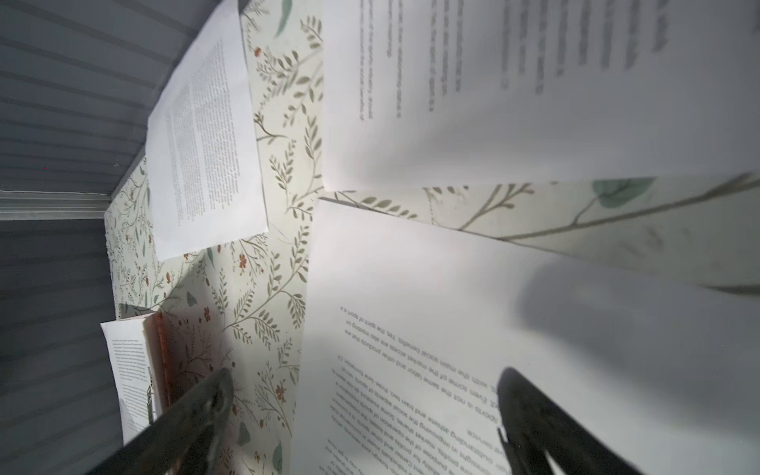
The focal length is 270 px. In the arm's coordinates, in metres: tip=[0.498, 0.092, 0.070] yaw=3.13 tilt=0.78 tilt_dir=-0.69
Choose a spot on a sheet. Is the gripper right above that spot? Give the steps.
Sheet: at (434, 305)
Going straight down, the gripper lands at: (430, 334)
Error right in the picture ≈ 0.002 m
Error up in the picture ≈ 0.014 m
Picture right, in the arm's axes = (cos(yaw), sin(yaw)) = (cos(3.13), sin(3.13)) = (-1.000, 0.012)
Picture up, in the arm's axes = (-sin(yaw), cos(yaw)) = (-0.012, -1.000)
Move = error right × picture right + error up × picture up = 0.002 × (-1.000, 0.012) + 0.014 × (-0.012, -1.000) = (-0.002, -0.014) m
New position = tip + move = (0.498, 0.092) + (-0.002, -0.014) = (0.496, 0.078) m
Length of the move = √((-0.002)² + (-0.014)²) = 0.014 m
Lined up (within 0.02 m)? 0.014 < 0.02, so yes
